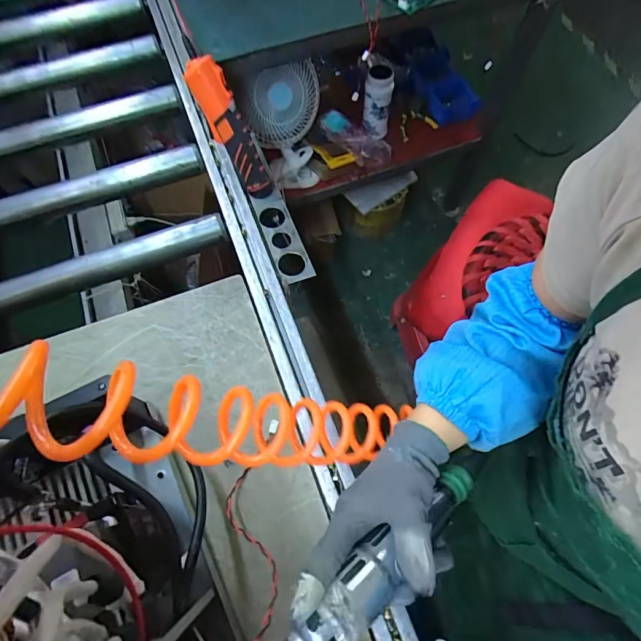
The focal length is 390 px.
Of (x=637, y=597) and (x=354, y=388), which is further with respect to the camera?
(x=354, y=388)

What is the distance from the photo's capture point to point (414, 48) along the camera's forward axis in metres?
1.135

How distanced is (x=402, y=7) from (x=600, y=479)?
0.810 m

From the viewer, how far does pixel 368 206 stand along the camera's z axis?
48.09 inches

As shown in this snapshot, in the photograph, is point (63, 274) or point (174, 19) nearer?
point (63, 274)

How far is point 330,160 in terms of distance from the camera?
989 mm

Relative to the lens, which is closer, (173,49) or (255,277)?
(255,277)

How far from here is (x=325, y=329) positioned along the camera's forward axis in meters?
1.209

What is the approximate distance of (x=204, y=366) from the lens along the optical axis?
494 millimetres

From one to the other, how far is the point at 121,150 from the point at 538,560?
1513mm

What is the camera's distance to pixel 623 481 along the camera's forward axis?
0.217 metres

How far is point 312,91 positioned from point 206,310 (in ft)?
2.053

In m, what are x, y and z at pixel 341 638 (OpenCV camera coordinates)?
(0.013, 0.202, 0.249)

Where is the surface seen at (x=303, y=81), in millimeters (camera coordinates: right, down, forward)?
(-36, -508, 833)

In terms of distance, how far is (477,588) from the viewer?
487 millimetres

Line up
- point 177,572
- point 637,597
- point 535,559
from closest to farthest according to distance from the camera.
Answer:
point 637,597 < point 177,572 < point 535,559

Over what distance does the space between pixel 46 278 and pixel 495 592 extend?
2.329ft

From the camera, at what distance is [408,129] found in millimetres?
1105

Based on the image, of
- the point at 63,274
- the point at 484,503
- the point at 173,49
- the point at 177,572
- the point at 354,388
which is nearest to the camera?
the point at 177,572

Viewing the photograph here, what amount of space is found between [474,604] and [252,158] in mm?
665

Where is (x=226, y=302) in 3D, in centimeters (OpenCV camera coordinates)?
(-12.5, -2.4, 52.4)

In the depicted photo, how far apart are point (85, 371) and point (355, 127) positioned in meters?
0.912

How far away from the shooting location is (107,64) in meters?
0.717
